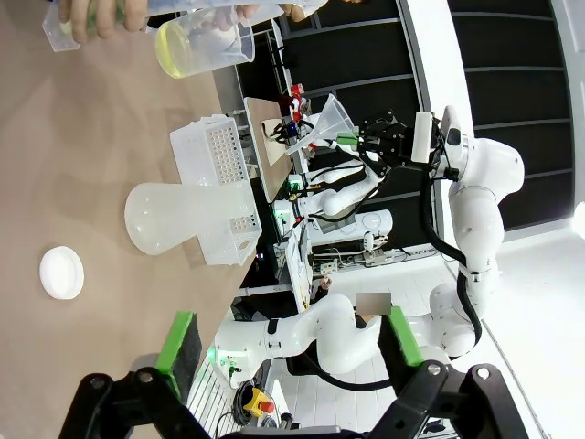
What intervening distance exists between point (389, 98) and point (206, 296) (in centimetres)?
424.7

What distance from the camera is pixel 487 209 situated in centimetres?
50.6

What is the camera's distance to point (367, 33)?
3.82 metres

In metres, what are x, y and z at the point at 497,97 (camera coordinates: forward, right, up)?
(3.740, 2.881, 1.784)

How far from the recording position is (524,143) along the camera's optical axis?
3.92 metres

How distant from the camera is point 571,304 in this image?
2.79 metres

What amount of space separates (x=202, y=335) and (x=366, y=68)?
431.4 centimetres

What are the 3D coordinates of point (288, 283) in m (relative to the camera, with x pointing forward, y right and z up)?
(2.176, -0.016, -0.387)

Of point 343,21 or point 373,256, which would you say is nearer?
point 343,21

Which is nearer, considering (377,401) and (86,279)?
(86,279)

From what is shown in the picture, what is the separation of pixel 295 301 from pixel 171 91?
198.8cm

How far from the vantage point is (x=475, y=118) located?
390.8 cm

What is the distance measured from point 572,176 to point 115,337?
20.039 ft

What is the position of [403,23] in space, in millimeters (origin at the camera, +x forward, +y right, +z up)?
(3617, 1483, 2659)

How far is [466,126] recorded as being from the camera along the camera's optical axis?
12.946ft

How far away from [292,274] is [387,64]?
335.2 centimetres

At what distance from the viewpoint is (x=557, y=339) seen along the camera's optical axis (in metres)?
2.46

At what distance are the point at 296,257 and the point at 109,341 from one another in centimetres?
194.2

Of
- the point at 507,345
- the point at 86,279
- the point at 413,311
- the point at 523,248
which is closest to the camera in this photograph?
the point at 86,279

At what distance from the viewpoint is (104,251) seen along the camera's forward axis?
0.36 m

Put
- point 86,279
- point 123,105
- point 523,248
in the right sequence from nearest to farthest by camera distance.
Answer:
1. point 86,279
2. point 123,105
3. point 523,248

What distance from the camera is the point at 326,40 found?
12.953 ft

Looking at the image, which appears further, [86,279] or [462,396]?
[86,279]
